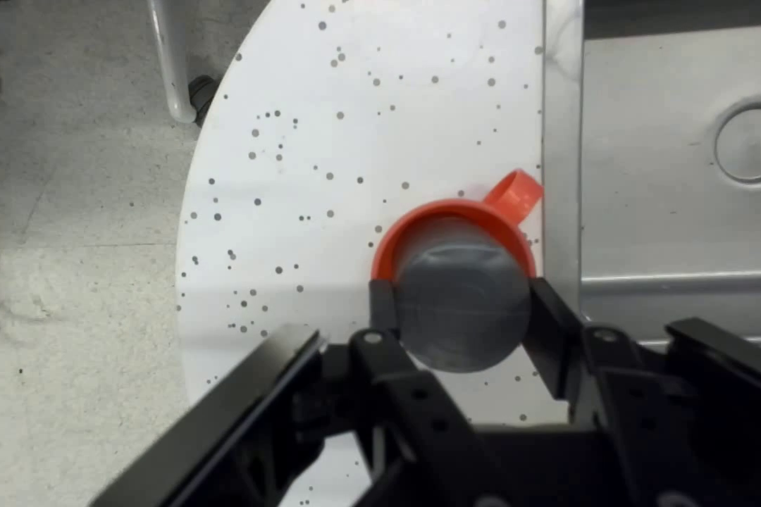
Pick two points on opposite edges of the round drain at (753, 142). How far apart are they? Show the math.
True span ≈ 3.7 cm
Edge pixels: (753, 108), (753, 182)
Span in the image = 182 − 108 = 74 px
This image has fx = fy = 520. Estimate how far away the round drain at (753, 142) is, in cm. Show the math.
Depth = focal length × true span / span in the image = 520 × 3.7 / 74 = 26.0 cm
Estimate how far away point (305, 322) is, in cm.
22.7
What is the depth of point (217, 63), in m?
0.757
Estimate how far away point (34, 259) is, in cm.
83.0
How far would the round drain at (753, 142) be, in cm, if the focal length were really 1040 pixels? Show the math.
Depth = focal length × true span / span in the image = 1040 × 3.7 / 74 = 52.0 cm
